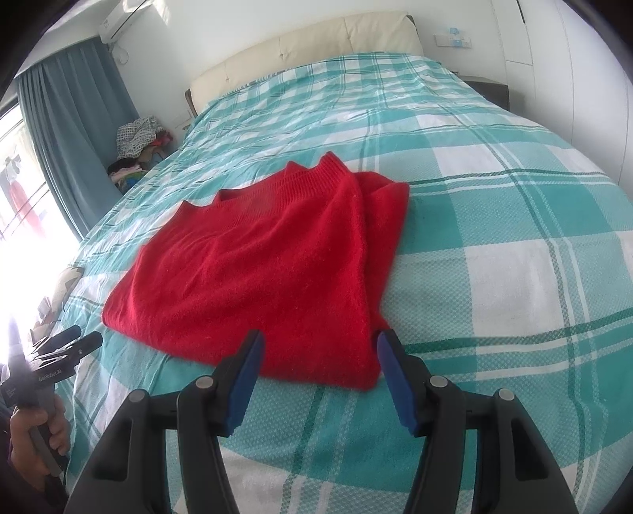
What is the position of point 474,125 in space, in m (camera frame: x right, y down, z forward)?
(0.248, -0.235, 0.281)

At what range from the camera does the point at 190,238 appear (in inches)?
11.72

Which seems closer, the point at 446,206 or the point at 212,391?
the point at 212,391

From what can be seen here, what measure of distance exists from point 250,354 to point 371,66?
1392mm

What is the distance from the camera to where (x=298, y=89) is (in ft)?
3.315

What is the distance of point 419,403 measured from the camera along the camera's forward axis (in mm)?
66

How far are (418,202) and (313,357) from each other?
0.167m

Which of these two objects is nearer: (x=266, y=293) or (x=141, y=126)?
(x=266, y=293)

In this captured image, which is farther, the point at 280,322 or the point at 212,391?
the point at 280,322

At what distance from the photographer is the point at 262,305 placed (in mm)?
187

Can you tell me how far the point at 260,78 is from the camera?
1114mm

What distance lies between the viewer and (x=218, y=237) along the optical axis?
26.1 centimetres

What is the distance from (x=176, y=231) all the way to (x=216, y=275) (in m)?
0.182

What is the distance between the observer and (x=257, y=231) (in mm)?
255

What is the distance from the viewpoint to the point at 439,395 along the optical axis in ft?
0.215

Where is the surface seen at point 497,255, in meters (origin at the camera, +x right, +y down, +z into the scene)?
(0.135, -0.012, 0.149)

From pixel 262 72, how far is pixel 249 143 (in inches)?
38.07
